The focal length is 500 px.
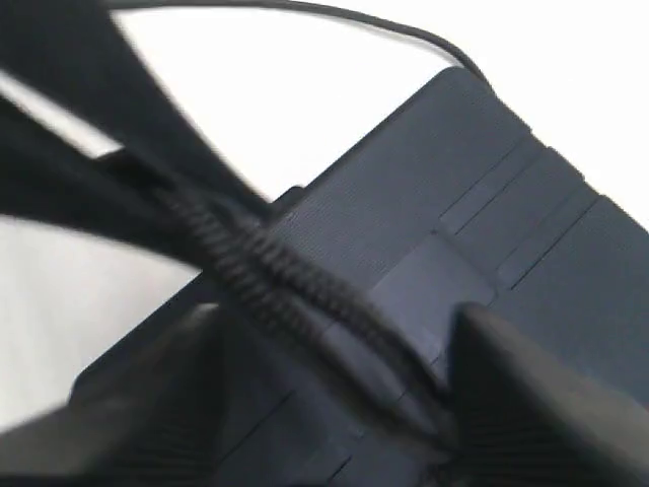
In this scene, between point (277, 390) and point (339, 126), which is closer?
point (277, 390)

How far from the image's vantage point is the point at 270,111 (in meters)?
0.34

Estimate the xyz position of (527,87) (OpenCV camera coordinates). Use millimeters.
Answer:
(145, -97, 359)

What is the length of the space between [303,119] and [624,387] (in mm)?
238

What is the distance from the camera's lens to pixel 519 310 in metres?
0.25

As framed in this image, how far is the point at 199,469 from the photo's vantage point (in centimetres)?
7.5

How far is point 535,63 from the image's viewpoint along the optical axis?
1.198ft

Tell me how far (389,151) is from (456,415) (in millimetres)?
189

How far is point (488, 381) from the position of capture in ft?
0.28

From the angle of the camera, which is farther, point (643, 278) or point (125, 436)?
point (643, 278)

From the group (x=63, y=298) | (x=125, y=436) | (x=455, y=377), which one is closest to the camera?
(x=125, y=436)

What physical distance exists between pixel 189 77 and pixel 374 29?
0.14 meters

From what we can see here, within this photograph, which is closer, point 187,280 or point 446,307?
point 446,307

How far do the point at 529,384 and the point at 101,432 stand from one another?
62mm

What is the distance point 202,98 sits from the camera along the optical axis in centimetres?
33.9

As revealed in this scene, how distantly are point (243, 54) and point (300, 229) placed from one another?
16.4 centimetres

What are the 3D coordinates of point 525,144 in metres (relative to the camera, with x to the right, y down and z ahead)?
(0.110, -0.043, 0.274)

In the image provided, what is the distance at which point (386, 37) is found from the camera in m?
0.36

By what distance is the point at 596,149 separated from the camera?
0.35 metres

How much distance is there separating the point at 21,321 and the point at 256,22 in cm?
24.6

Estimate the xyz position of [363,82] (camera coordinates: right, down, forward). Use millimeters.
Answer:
(28, -99, 352)

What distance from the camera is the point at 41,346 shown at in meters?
0.28

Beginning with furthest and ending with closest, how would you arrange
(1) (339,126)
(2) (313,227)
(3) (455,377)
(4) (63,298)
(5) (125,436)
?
(1) (339,126) → (4) (63,298) → (2) (313,227) → (3) (455,377) → (5) (125,436)
